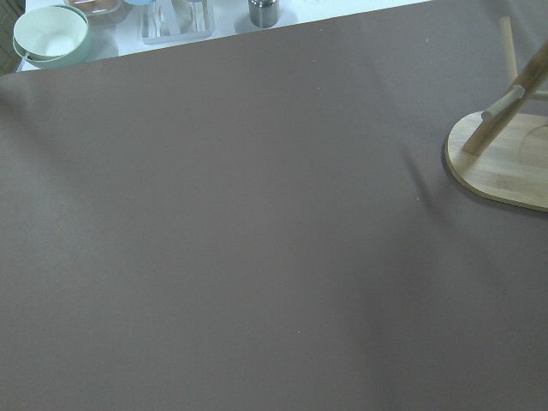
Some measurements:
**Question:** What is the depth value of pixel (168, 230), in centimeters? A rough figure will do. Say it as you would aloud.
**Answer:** fifty centimetres

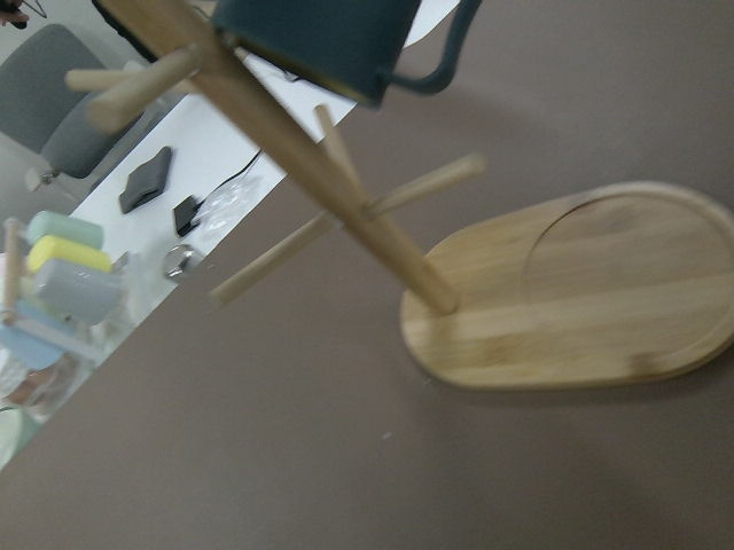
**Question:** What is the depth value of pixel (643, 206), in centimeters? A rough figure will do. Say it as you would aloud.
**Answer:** thirty-six centimetres

